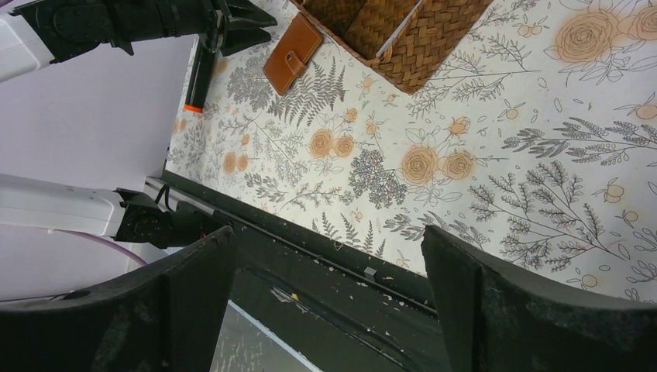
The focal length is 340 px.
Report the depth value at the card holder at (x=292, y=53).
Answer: Depth: 47.8 cm.
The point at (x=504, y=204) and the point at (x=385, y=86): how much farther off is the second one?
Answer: Roughly 9.8 cm.
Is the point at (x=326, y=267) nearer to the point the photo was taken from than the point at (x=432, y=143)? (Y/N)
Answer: N
